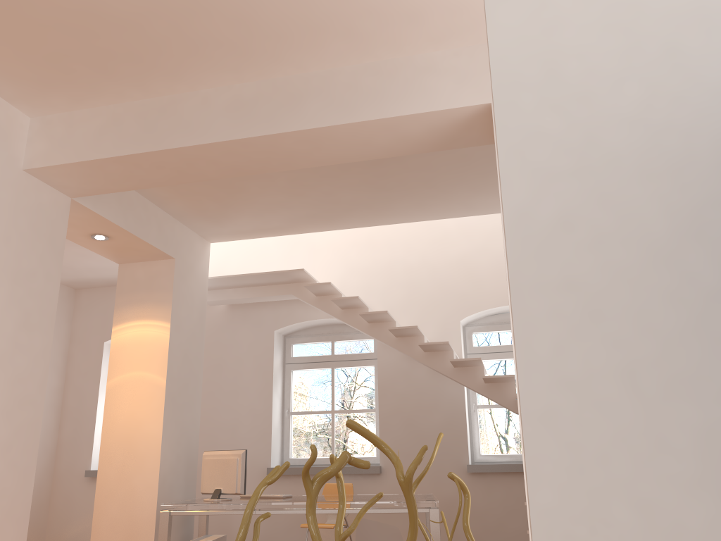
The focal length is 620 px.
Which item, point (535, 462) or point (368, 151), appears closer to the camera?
point (535, 462)

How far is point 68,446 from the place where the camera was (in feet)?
26.2

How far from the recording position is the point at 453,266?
744cm

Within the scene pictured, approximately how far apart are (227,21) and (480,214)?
3.48 metres

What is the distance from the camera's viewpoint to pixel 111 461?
18.7ft

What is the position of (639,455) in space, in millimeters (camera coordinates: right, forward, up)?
(306, 684, -202)

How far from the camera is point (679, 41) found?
2.65ft

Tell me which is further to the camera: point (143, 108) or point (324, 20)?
point (143, 108)

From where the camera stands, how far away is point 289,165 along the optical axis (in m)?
4.26

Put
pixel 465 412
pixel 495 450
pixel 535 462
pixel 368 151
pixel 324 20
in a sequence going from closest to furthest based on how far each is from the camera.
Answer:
pixel 535 462 < pixel 324 20 < pixel 368 151 < pixel 465 412 < pixel 495 450

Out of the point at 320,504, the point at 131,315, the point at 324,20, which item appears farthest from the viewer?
the point at 131,315

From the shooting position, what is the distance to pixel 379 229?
25.6 ft

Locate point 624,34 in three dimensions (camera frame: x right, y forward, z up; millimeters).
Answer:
(351, 828, 312)

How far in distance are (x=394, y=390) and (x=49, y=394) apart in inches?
175

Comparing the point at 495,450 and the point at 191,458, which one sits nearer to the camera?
the point at 191,458

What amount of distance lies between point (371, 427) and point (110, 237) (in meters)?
5.11

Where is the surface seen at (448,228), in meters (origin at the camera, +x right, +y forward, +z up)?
(1.07, 7.59, 0.51)

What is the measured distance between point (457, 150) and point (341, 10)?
6.03ft

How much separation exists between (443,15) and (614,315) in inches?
121

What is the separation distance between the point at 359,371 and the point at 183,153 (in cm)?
600

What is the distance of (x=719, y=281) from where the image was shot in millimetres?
714

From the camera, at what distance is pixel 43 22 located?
11.3 feet

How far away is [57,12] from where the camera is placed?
11.1 feet
